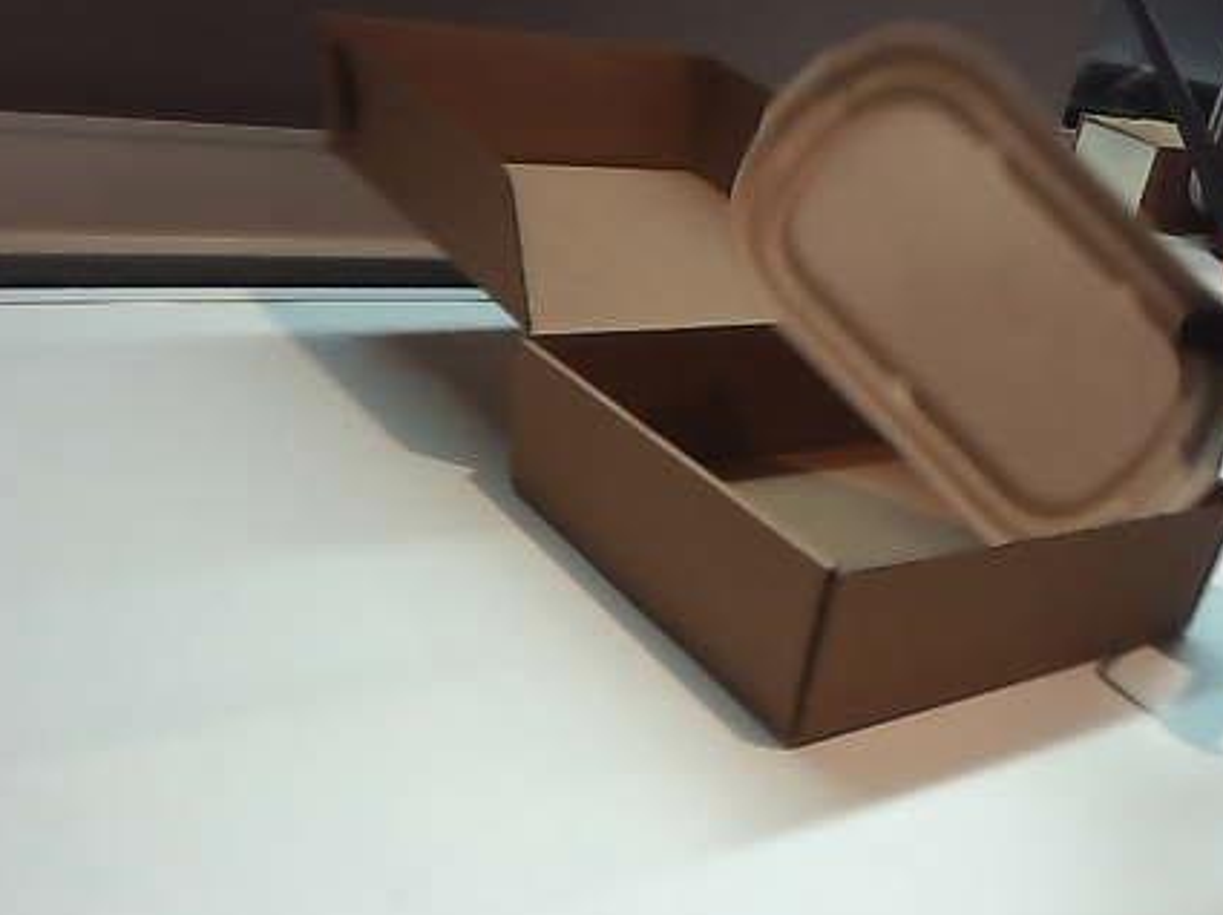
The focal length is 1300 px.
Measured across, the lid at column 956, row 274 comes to 117 mm.
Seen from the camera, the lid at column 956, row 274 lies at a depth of 473 mm.
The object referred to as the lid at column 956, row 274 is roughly 202 mm long.
